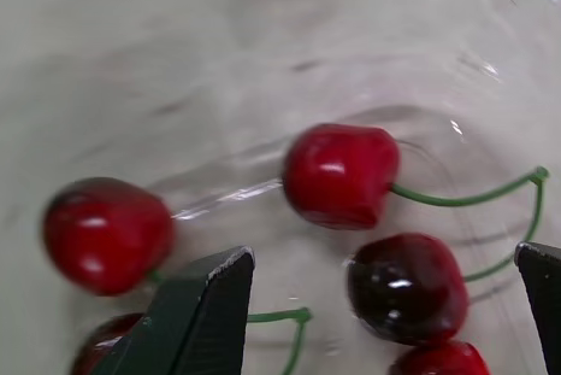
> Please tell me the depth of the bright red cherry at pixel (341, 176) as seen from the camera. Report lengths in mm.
Roughly 123 mm.
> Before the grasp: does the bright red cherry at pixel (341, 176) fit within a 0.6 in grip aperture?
No
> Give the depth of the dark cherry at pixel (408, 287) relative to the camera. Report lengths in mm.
Somewhere near 116 mm.
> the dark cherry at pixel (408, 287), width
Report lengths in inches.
The dark cherry at pixel (408, 287): about 1.2 in.
